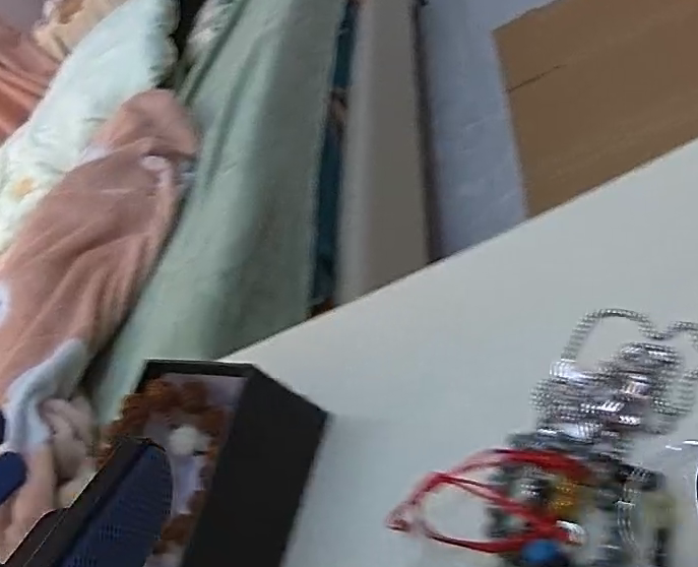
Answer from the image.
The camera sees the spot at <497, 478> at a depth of 9.3 in.
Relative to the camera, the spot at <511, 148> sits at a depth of 40.4 in.
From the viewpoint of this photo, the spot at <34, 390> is 18.3 in away.
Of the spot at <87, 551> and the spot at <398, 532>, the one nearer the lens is the spot at <87, 551>.
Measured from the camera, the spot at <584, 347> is 9.7 in away.
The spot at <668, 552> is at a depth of 7.1 in.
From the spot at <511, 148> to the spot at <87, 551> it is 40.6 in.
